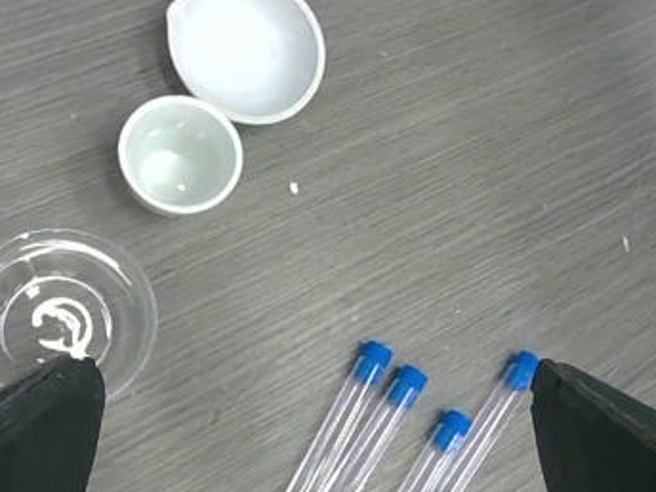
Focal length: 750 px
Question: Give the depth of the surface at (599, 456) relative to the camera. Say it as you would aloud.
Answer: eleven centimetres

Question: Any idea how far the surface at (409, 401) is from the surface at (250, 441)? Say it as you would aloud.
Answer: seven centimetres

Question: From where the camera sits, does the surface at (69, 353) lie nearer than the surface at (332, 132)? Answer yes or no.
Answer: yes

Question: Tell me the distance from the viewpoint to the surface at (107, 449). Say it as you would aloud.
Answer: twenty-nine centimetres

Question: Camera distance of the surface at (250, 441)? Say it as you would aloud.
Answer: thirty-one centimetres

